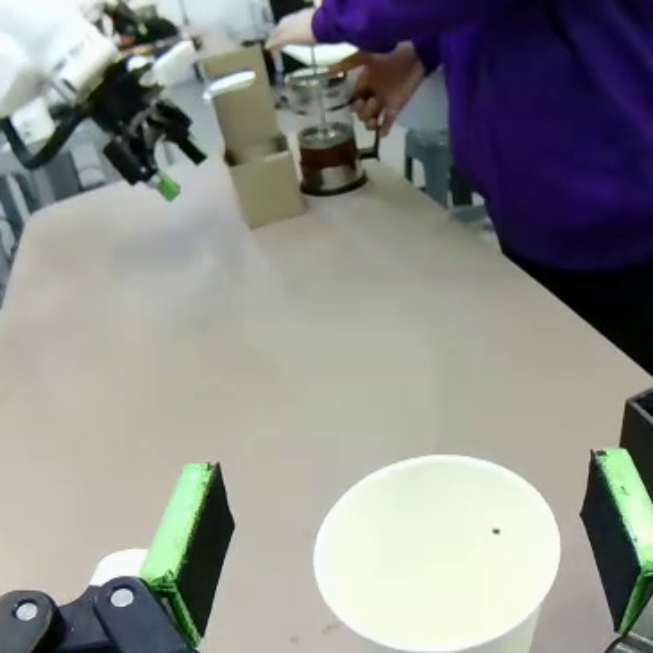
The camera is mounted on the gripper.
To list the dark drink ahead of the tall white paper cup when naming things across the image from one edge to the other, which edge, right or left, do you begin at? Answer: left
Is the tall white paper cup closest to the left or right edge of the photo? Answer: right
